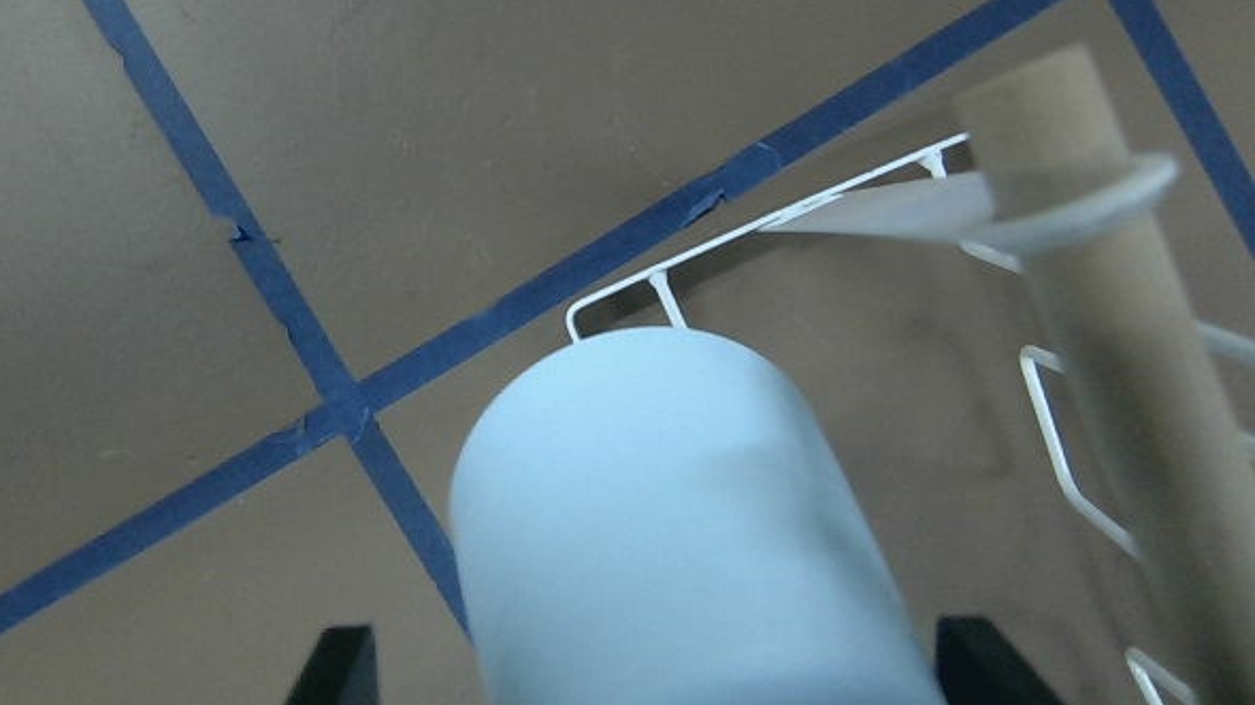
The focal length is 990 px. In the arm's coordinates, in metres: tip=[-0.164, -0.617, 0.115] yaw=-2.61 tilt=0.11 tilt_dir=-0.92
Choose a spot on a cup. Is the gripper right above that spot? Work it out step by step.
Cup: pixel (704, 574)
Going straight down, the gripper lands at: (650, 650)
Error right in the image ≈ 0.005 m
Error up in the image ≈ 0.021 m
Image right, in the arm's axes = (cos(yaw), sin(yaw)) = (cos(-2.61), sin(-2.61)) = (-0.862, -0.507)
Image up, in the arm's axes = (-sin(yaw), cos(yaw)) = (0.507, -0.862)
Move = error right × image right + error up × image up = 0.005 × (-0.862, -0.507) + 0.021 × (0.507, -0.862) = (0.006, -0.021) m
Target = tip + move = (-0.164, -0.617) + (0.006, -0.021) = (-0.158, -0.638) m
Length of the move = √(0.006² + (-0.021)²) = 0.022 m
Lined up (within 0.02 m)? 0.022 ≥ 0.02, so no
